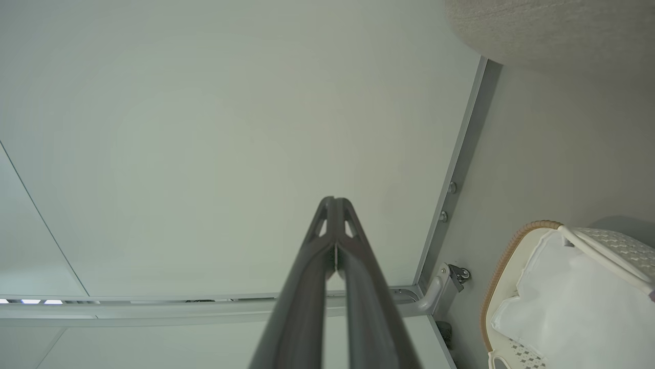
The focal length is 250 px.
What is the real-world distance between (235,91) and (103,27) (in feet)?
0.923

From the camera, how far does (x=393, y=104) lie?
618 millimetres

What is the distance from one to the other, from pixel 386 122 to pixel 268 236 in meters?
0.473

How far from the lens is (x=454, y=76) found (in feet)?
1.952

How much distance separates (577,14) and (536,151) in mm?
459

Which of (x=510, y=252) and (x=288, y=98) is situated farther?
(x=288, y=98)

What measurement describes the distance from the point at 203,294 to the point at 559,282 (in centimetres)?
95.4

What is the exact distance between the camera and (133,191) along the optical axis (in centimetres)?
64.9

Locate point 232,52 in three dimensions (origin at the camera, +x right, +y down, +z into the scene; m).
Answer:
(-0.205, -0.282, 0.532)

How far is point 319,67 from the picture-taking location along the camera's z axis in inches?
22.23

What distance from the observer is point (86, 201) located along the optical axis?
25.46 inches

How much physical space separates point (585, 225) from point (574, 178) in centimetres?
8.6

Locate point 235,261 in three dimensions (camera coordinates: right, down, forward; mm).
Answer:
(-295, 250, 796)

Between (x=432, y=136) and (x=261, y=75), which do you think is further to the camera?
(x=432, y=136)

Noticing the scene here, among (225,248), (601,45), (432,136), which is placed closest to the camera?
(601,45)

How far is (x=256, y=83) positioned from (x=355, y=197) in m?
0.398

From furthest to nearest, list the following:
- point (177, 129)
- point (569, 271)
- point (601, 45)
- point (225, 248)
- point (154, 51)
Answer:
point (225, 248)
point (177, 129)
point (154, 51)
point (569, 271)
point (601, 45)

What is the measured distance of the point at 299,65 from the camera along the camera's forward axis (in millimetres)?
560

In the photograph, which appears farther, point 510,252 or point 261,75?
point 261,75

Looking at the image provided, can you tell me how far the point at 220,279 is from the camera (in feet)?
2.708

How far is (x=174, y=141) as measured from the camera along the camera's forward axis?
0.603m

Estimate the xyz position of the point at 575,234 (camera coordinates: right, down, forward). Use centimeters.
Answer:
(30.8, 6.4, 29.9)

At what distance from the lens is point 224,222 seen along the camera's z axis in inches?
28.58
